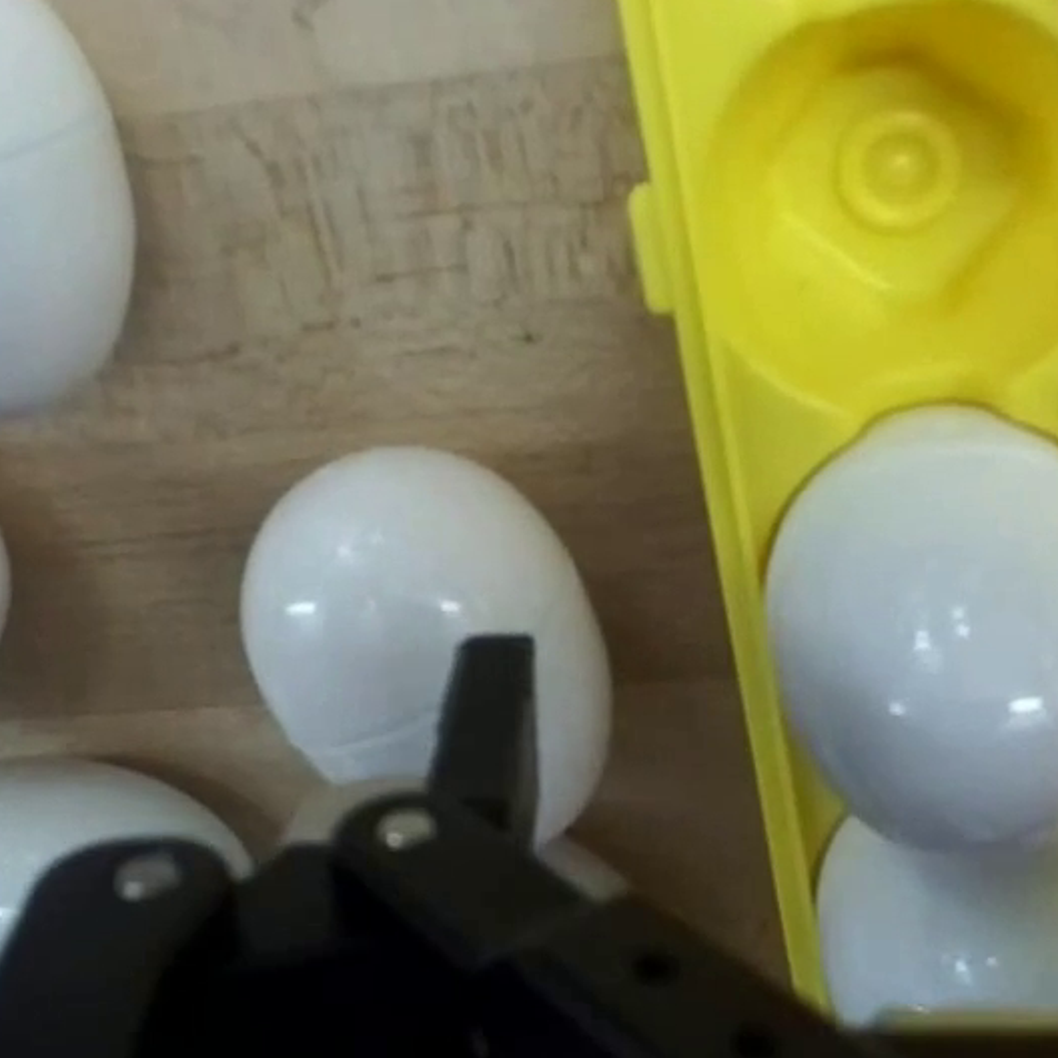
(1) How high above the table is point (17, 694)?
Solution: 0 mm.
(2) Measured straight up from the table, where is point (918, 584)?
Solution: 51 mm.
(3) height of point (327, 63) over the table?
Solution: 0 mm.
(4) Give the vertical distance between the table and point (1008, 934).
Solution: 47 mm.
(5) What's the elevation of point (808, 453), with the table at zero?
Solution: 30 mm.
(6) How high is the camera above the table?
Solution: 197 mm.
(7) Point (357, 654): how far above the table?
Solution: 41 mm.
